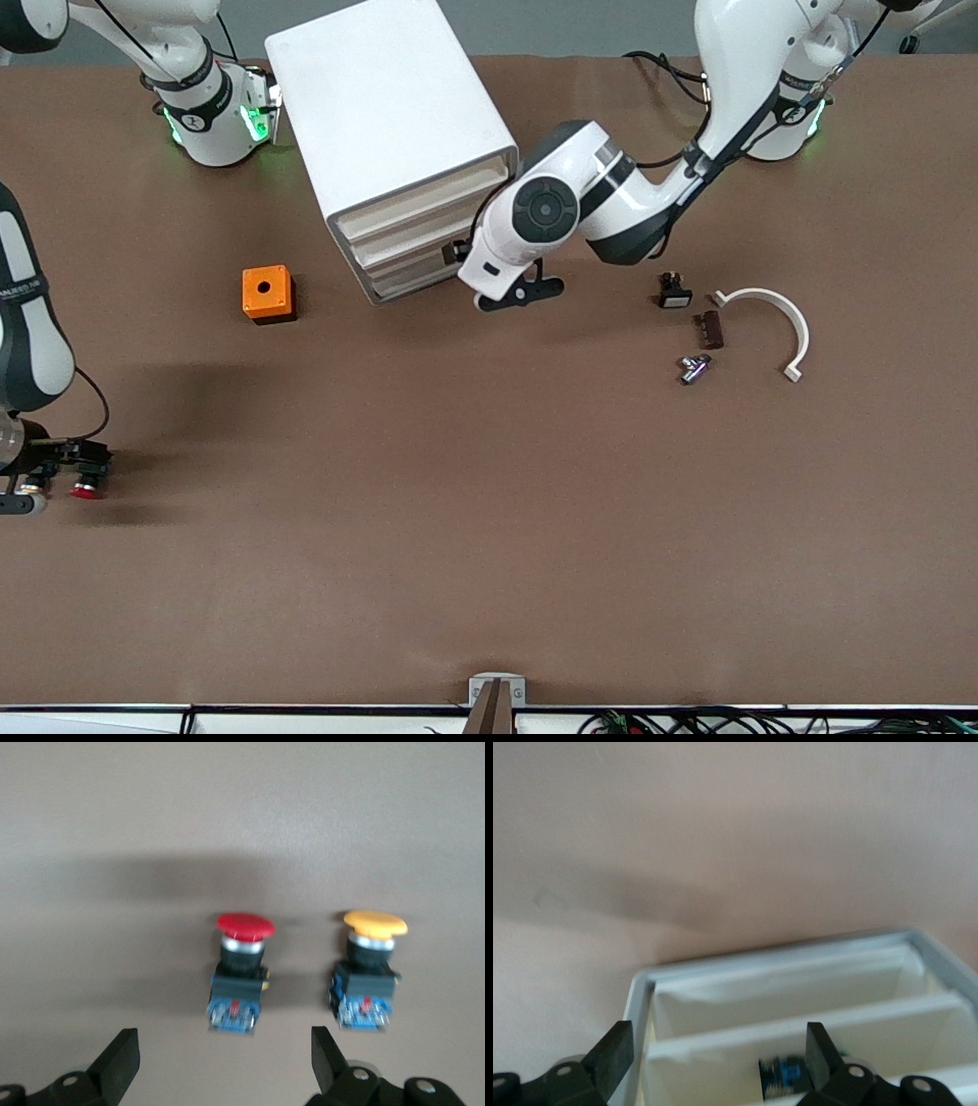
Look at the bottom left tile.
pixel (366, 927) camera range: 7 inches
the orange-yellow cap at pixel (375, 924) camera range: 7 inches
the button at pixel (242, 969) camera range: 8 inches
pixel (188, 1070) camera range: 9 inches
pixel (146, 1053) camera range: 9 inches
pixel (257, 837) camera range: 8 inches
